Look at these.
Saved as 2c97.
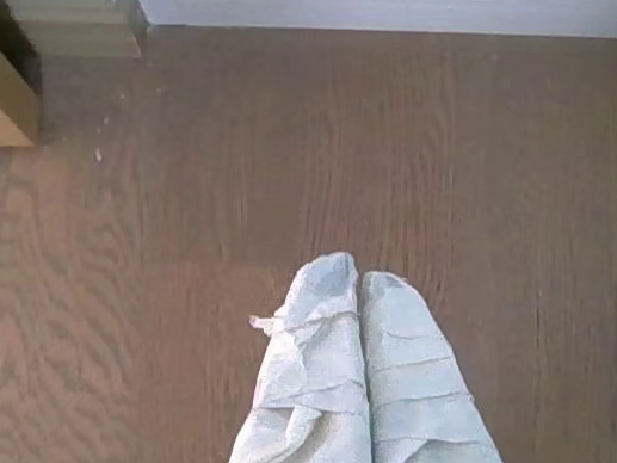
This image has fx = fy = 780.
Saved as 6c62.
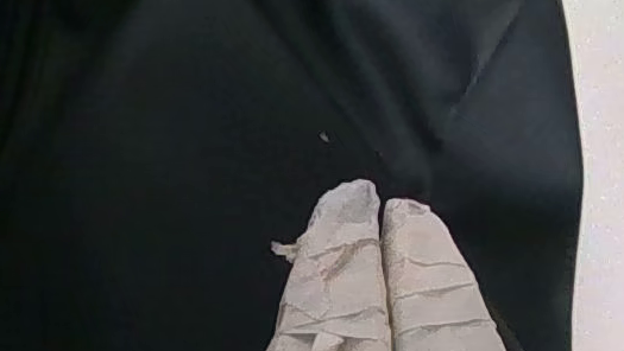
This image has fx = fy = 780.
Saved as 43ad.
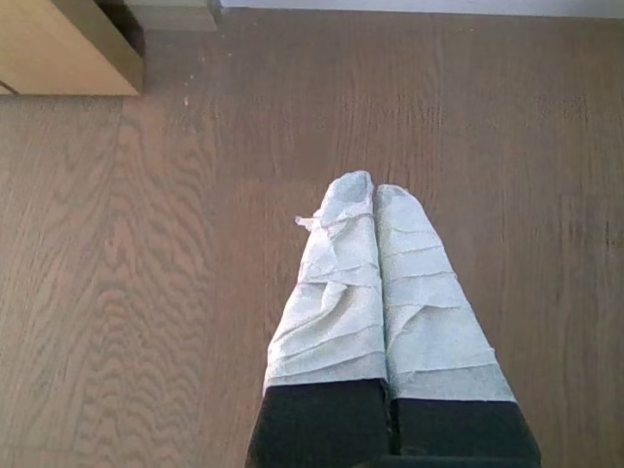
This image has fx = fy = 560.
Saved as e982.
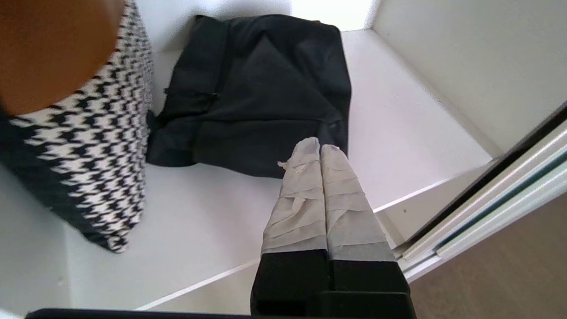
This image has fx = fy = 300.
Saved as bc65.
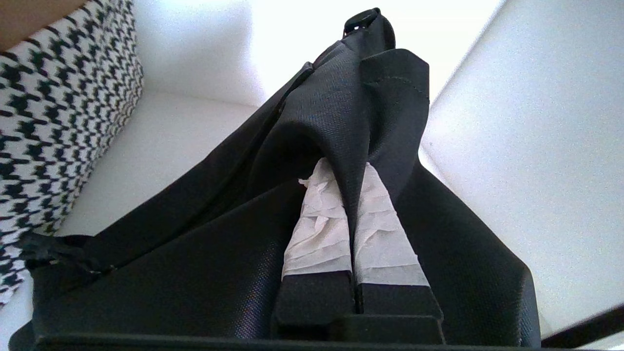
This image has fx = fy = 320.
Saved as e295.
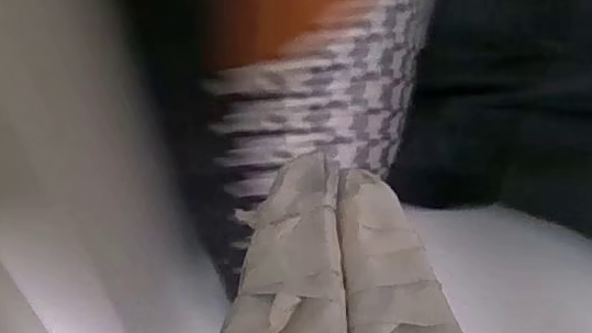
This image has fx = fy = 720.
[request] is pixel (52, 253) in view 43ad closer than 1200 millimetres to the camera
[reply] Yes.
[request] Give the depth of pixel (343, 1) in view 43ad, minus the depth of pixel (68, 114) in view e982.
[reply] 373 millimetres.
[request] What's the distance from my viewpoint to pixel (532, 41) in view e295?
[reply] Around 475 millimetres.
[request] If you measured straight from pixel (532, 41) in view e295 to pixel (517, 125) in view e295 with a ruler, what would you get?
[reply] Around 77 millimetres.
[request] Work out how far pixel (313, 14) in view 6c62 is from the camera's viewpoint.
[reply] Around 301 millimetres.
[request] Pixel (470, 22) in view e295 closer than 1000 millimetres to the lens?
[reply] Yes.
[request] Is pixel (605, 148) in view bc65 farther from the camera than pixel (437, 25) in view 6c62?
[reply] Yes.
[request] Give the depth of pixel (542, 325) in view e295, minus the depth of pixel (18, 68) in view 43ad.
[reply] -144 millimetres.
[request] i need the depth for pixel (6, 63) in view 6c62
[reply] Around 282 millimetres.
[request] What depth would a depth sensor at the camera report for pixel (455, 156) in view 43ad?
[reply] Around 623 millimetres.
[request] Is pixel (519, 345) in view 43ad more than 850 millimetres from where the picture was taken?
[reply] No.
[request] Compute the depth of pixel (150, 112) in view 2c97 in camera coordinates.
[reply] Around 668 millimetres.
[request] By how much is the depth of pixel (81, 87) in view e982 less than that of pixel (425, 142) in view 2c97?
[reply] 387 millimetres.
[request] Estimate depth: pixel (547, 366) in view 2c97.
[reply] Around 605 millimetres.
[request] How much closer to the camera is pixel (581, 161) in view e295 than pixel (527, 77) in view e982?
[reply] 140 millimetres.
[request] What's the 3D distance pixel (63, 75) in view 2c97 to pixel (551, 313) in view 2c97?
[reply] Around 451 millimetres.
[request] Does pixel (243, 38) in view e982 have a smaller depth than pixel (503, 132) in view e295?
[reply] No.
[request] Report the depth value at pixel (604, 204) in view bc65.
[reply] Around 447 millimetres.
